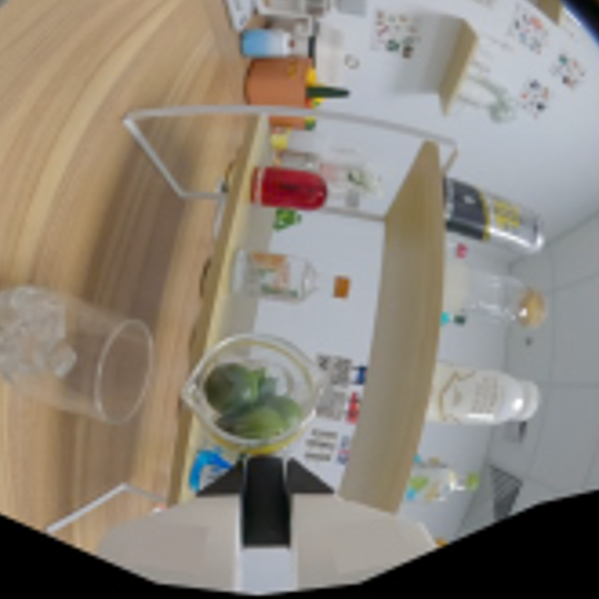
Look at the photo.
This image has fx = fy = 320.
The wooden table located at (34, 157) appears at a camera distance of 16 cm.
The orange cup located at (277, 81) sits 62 cm from the camera.
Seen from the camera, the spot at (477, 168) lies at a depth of 125 cm.
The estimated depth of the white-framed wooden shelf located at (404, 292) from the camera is 30 cm.
